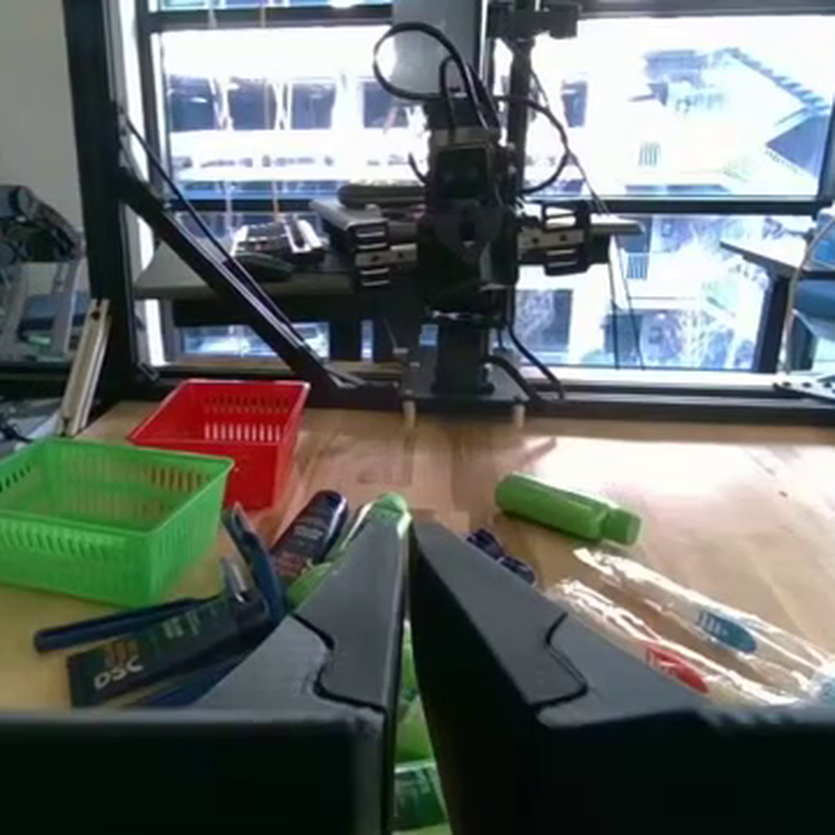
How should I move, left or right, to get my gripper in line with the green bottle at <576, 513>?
right

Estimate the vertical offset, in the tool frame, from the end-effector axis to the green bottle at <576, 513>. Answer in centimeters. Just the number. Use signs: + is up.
-18.4

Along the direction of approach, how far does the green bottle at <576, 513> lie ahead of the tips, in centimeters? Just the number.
35.5

